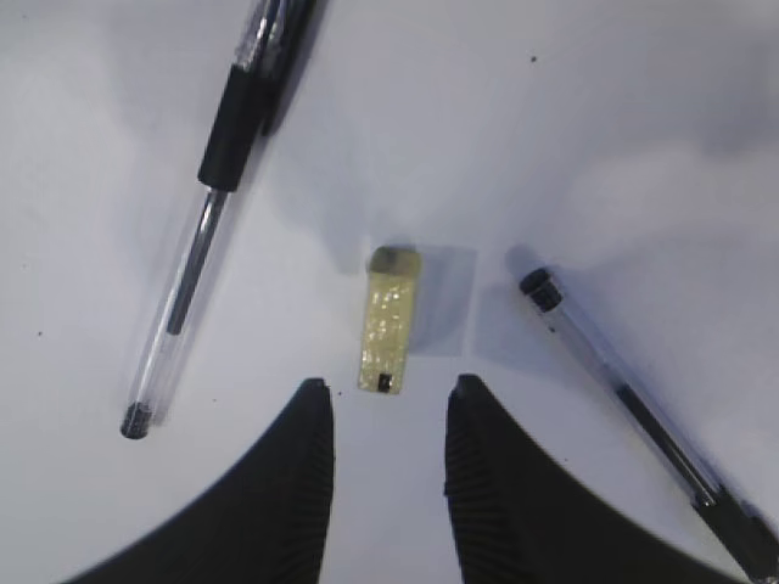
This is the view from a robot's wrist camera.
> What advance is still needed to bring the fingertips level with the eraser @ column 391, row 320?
Approximately 2.6cm.
